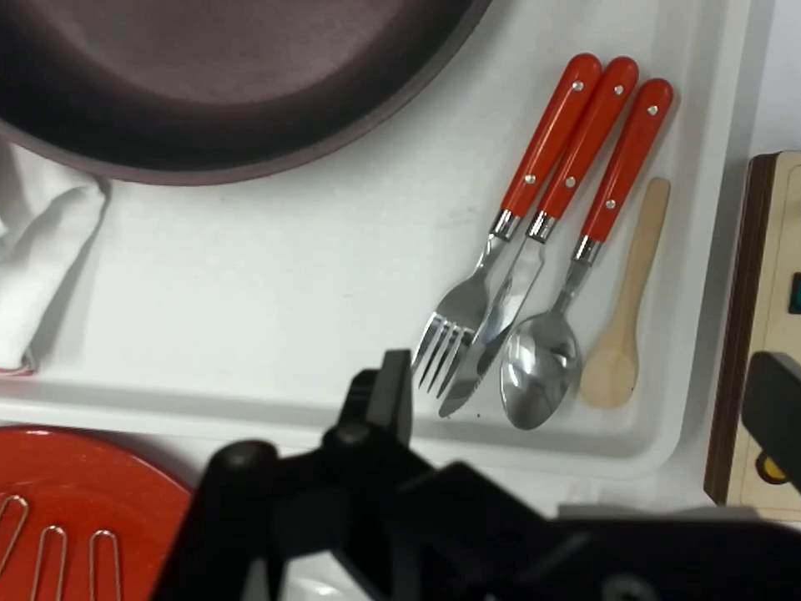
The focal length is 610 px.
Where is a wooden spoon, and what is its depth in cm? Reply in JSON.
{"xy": [632, 293], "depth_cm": 32.3}
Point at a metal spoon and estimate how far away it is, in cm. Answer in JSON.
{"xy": [587, 249], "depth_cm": 31.9}
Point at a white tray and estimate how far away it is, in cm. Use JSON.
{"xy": [259, 275], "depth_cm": 33.5}
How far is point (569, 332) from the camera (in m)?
0.331
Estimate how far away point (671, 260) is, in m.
0.313
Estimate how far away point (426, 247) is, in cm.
33.1
